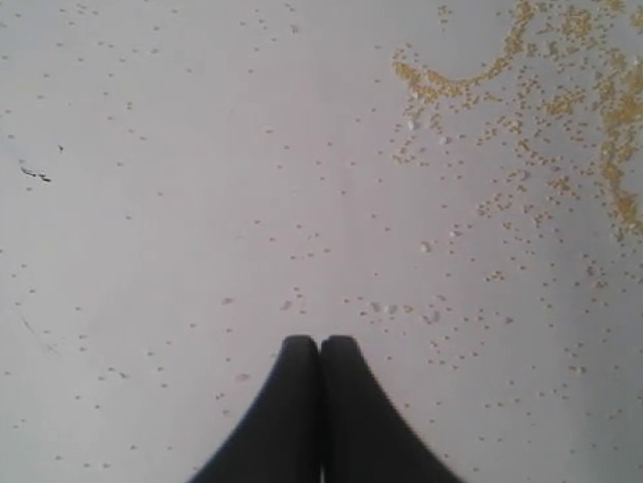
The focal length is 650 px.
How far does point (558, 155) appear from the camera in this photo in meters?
0.323

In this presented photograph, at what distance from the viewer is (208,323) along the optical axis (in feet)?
1.028

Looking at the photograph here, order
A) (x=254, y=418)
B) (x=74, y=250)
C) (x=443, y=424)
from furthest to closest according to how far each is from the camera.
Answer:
(x=443, y=424) > (x=74, y=250) > (x=254, y=418)

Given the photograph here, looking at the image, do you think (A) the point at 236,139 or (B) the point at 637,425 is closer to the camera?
(A) the point at 236,139

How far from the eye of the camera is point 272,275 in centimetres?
31.5

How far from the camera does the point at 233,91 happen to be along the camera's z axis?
1.015ft

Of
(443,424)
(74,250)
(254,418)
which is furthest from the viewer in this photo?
(443,424)

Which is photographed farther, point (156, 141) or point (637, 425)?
point (637, 425)

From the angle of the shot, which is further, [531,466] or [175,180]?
[531,466]

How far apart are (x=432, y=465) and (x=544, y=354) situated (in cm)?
27.0

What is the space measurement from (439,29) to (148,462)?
252 millimetres

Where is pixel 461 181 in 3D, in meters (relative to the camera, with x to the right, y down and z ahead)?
(0.069, -0.030, 0.321)

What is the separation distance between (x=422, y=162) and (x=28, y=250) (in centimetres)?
19.2

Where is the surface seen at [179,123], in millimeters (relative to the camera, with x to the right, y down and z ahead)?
(-68, -57, 307)

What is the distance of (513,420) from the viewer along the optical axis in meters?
0.330

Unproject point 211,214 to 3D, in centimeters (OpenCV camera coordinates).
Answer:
(-5.3, -1.3, 31.1)

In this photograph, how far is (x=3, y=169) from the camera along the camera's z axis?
30.1 centimetres

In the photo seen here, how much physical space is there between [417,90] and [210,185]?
0.111m

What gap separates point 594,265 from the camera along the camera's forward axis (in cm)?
32.8

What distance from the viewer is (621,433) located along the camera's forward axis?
1.097ft

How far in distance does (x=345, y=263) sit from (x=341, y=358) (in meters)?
0.213

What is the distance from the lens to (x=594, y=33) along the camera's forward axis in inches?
12.71
